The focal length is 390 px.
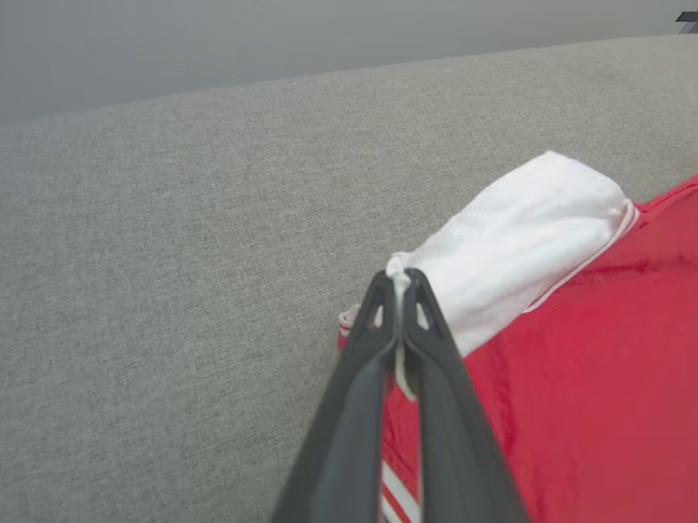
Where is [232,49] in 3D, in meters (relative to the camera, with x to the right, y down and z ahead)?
(-0.136, -0.248, 0.450)

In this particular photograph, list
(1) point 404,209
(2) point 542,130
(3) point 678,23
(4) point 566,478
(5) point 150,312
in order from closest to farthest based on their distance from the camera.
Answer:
1. (4) point 566,478
2. (5) point 150,312
3. (1) point 404,209
4. (2) point 542,130
5. (3) point 678,23

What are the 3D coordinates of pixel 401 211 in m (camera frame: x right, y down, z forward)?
(0.032, -0.031, 0.232)

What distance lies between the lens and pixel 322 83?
29.7cm

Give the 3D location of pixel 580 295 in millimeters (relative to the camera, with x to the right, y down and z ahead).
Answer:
(127, 19, 197)

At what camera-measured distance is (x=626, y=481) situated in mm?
159

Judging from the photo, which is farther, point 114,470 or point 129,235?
point 129,235

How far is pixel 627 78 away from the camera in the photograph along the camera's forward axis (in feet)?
1.10

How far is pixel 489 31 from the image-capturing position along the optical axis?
0.51 metres

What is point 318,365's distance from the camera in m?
0.19

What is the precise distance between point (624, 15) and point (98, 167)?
729 millimetres

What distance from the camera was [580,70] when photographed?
0.34m

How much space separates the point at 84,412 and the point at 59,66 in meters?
0.42

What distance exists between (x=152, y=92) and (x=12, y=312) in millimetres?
369

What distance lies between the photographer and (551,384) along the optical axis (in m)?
0.18

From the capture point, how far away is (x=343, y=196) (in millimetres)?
234

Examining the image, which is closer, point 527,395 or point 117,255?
point 527,395

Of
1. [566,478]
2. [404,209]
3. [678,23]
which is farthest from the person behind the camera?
[678,23]

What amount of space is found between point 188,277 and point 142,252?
1.16 inches

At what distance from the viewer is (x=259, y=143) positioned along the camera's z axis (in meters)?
0.25

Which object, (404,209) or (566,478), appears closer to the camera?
(566,478)

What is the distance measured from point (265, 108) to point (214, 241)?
0.12 m

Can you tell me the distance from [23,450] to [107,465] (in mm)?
36
